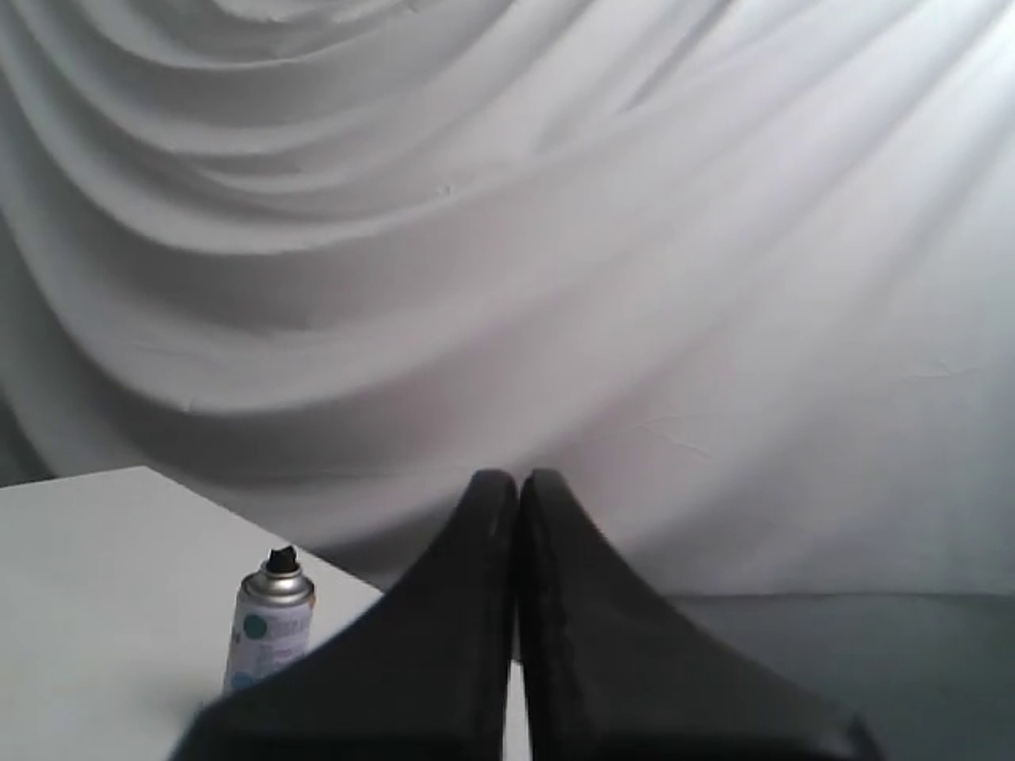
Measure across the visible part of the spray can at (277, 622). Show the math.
Actual span: about 5.5 cm
Opposite edges: (235, 616), (309, 628)
Span in the image = sqrt((309 - 235)^2 + (628 - 616)^2) = 75 px
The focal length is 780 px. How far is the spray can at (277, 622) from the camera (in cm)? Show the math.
Distance from the camera = focal length * actual span / span in the image = 780 * 5.5 / 75 = 57.2 cm
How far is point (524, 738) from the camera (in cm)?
69.4
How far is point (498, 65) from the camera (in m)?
1.033
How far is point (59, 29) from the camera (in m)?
1.444
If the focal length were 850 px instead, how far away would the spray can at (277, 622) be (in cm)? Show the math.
Distance from the camera = focal length * actual span / span in the image = 850 * 5.5 / 75 = 62.3 cm
